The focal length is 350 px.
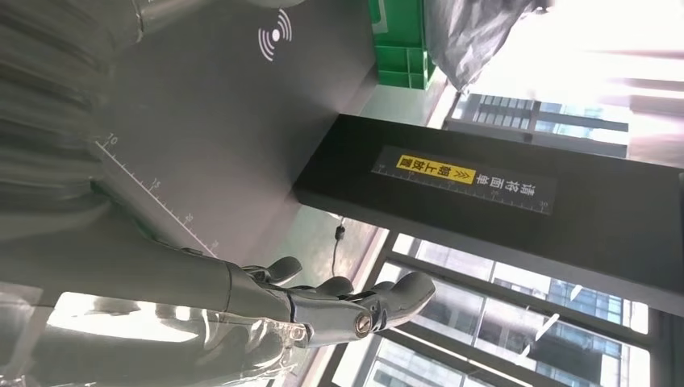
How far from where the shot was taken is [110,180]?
0.23m

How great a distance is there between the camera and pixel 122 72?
216mm
